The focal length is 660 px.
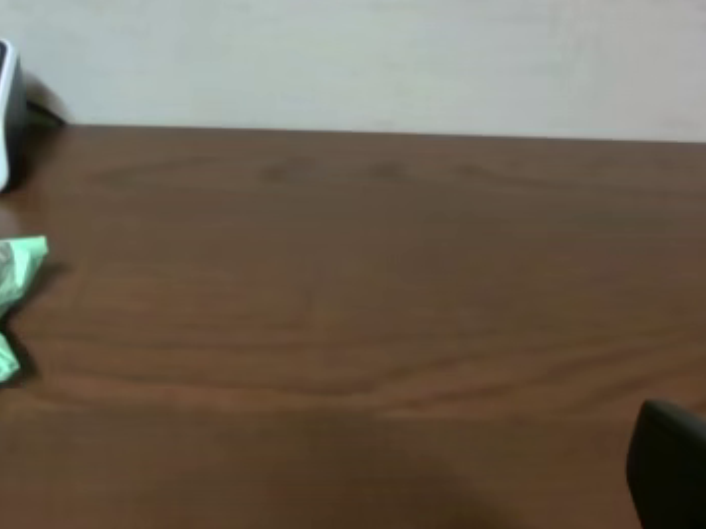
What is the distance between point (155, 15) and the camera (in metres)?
0.535

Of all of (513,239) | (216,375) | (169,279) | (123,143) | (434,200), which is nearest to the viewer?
(216,375)

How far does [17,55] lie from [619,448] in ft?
1.605

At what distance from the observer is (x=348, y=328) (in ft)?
1.231

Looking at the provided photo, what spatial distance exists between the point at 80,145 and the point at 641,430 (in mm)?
541

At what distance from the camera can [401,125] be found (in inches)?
24.20

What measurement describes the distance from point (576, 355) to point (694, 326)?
0.276ft

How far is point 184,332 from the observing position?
1.183 feet

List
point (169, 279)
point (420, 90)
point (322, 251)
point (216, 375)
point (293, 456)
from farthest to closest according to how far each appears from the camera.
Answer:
point (420, 90) → point (322, 251) → point (169, 279) → point (216, 375) → point (293, 456)

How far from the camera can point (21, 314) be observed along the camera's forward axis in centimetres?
35.9

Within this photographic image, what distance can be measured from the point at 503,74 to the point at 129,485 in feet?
1.552

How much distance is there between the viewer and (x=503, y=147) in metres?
0.607

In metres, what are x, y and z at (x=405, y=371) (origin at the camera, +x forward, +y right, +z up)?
(0.351, 0.026, -0.055)

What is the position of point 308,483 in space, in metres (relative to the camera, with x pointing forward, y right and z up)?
(0.288, -0.020, -0.094)

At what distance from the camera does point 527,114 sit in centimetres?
62.1

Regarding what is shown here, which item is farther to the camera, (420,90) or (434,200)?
(420,90)

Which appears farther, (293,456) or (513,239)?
(513,239)

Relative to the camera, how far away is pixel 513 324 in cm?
39.3

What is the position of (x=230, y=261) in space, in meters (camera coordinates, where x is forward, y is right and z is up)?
(0.421, -0.079, 0.002)

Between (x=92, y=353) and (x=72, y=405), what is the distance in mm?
38

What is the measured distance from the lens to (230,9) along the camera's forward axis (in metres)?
0.539

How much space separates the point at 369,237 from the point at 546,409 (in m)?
0.172

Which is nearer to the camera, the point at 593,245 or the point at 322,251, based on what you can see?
the point at 322,251
